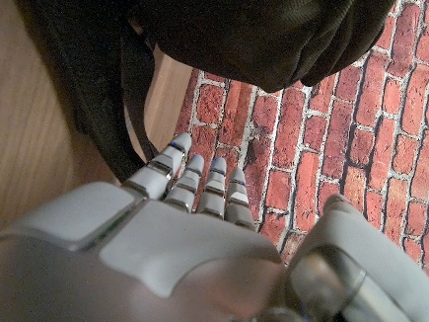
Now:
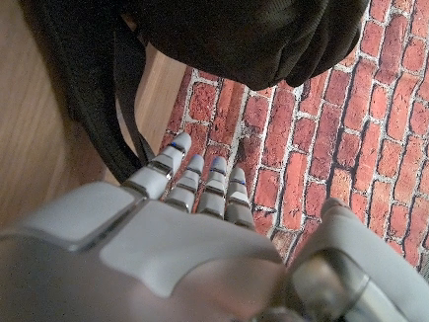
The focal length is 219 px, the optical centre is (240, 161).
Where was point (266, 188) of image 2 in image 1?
[278, 189]
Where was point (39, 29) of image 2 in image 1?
[43, 39]
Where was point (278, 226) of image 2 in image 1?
[291, 228]
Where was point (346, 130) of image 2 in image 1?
[359, 127]
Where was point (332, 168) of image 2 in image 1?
[345, 166]
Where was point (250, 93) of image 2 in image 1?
[258, 93]
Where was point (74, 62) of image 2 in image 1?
[80, 72]
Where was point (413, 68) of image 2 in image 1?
[428, 59]
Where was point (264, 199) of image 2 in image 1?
[276, 200]
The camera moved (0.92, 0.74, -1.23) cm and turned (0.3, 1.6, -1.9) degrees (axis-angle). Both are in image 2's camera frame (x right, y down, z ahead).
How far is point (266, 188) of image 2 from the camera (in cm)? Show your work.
Same point in image 1: (278, 189)
Lens distortion: small
Without the rotation = (278, 189) rotated by (-0.3, -1.6, 1.9) degrees = (271, 191)
Disparity in x = 271 - 266 = 5 px, too small to triangulate
Estimated depth ~ 54.5 cm
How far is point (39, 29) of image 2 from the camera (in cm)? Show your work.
Same point in image 1: (43, 39)
Lens distortion: small, but non-square pixels can throw off triangulation
Estimated depth ~ 13.2 cm
